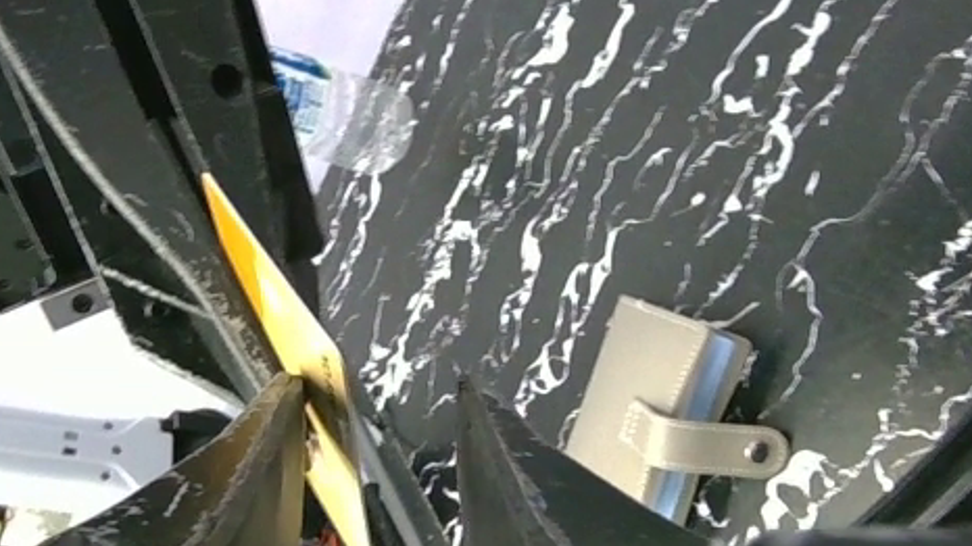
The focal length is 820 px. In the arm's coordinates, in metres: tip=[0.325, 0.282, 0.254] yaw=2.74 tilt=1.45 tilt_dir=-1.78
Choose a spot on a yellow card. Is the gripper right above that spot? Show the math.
Yellow card: pixel (305, 351)
Going straight down, the gripper lands at: (941, 514)
Error right in the picture ≈ -0.003 m
Error up in the picture ≈ 0.006 m
Picture right, in the arm's axes = (cos(yaw), sin(yaw)) = (cos(2.74), sin(2.74)) = (-0.920, 0.391)
Picture up, in the arm's axes = (-sin(yaw), cos(yaw)) = (-0.391, -0.920)
Move = error right * picture right + error up * picture up = -0.003 * (-0.920, 0.391) + 0.006 * (-0.391, -0.920) = (0.000, -0.007) m
Target = tip + move = (0.325, 0.282) + (0.000, -0.007) = (0.325, 0.275) m
Distance to move = sqrt(0.000^2 + (-0.007)^2) = 0.007 m
Lined up (within 0.02 m)? 0.007 < 0.02, so yes
